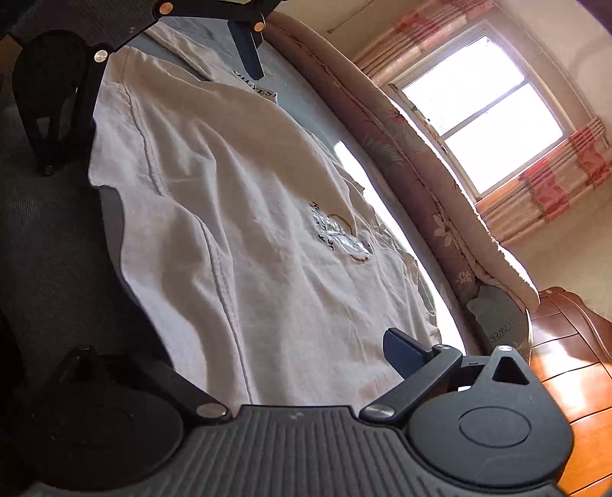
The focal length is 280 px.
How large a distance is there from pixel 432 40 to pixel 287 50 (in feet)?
6.049

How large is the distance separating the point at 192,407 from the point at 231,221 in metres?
0.167

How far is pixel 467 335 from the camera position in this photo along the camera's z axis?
700 millimetres

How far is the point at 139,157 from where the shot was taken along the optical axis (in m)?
0.167

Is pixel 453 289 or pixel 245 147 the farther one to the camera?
pixel 453 289

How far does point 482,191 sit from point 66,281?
9.128ft

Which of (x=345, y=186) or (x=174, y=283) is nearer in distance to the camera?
(x=174, y=283)

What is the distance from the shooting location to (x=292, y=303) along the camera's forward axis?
0.697ft

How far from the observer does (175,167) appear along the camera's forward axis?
0.195 metres

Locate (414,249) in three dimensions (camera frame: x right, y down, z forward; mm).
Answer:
(297, -33, 672)

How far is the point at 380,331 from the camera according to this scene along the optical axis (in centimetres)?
29.6

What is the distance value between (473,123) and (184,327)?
2.874m

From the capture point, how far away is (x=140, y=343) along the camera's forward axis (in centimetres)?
11.6

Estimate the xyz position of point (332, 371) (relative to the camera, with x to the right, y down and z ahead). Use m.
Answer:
(0.028, 0.083, 0.205)

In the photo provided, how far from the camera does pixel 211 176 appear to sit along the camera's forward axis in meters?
0.220

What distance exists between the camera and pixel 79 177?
12.8 centimetres

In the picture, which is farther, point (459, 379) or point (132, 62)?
point (132, 62)

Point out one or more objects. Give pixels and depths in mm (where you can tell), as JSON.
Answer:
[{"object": "rolled floral quilt", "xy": [413, 183], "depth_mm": 916}, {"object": "bright window", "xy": [477, 111]}]
